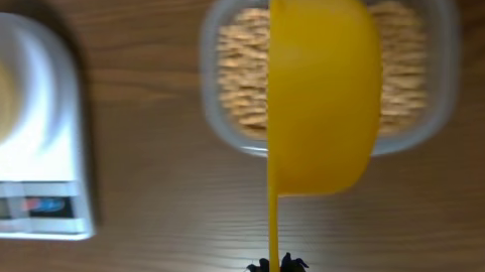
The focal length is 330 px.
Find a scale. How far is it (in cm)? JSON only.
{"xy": [18, 188], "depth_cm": 32.8}
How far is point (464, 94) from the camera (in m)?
0.265
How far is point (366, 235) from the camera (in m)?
0.292
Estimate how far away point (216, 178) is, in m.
0.311
